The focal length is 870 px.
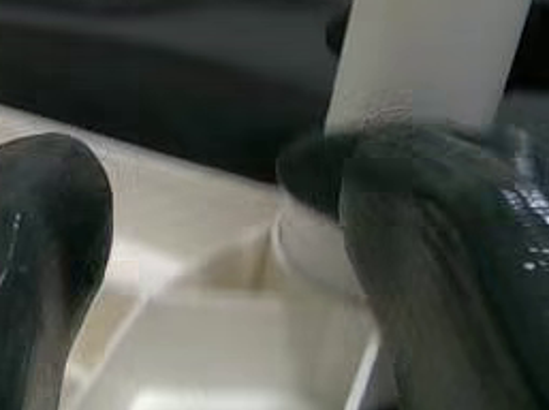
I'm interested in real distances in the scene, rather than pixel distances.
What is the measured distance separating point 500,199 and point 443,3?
9.2 centimetres

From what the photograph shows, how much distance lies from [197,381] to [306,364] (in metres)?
0.023

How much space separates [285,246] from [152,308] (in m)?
0.031

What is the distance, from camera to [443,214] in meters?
0.075

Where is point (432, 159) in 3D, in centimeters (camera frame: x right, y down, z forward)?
(1.4, -0.4, 8.1)

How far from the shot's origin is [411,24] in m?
0.162

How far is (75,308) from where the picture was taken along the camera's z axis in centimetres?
8.4

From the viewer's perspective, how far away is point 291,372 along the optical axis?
19.0cm

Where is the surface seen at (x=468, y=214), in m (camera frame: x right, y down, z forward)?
(0.015, 0.001, 0.073)

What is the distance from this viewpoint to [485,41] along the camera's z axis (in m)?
0.164

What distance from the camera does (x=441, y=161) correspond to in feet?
0.261

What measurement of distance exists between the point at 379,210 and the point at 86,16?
11.51 inches

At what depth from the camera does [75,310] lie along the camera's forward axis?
84mm

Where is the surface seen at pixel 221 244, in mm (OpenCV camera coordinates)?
(-13, 9, 205)

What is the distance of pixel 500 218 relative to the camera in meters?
0.072

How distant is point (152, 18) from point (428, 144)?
0.955ft

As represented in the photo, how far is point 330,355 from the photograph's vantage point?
18.9 cm

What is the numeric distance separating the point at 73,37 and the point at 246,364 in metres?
0.191
